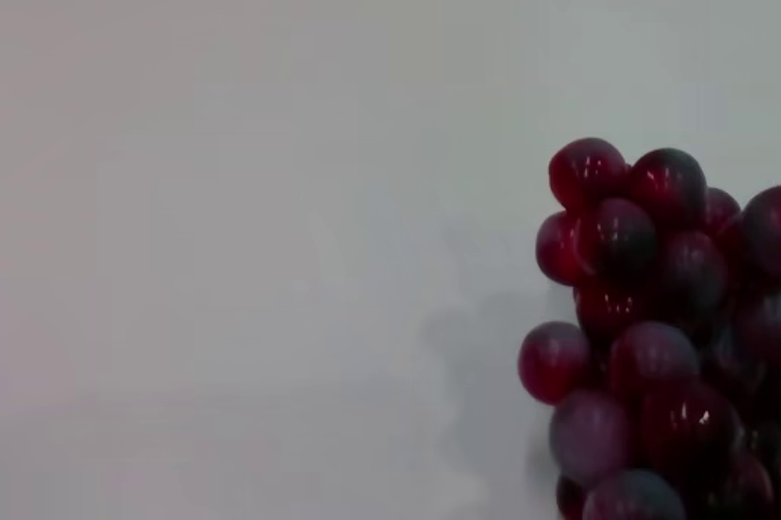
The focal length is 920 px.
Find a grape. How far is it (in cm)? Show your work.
Position in the image: (554, 353)
Edge pixels: (523, 384), (583, 335)
Apparent size = sqrt((583 - 523)**2 + (384 - 335)**2) = 77 px
Actual size ~ 1.9 cm
Depth = focal length * actual size / apparent size = 920 * 1.9 / 77 = 22.7 cm
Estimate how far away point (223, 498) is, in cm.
22.2
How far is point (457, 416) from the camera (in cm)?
24.3
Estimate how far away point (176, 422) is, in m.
0.24
